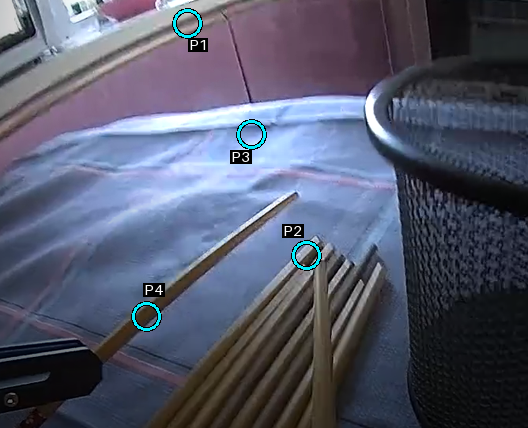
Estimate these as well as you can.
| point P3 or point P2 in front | Point P2. |
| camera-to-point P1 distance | 1.016 m. |
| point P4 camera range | 0.196 m. |
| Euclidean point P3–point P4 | 0.206 m. |
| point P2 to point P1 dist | 0.926 m. |
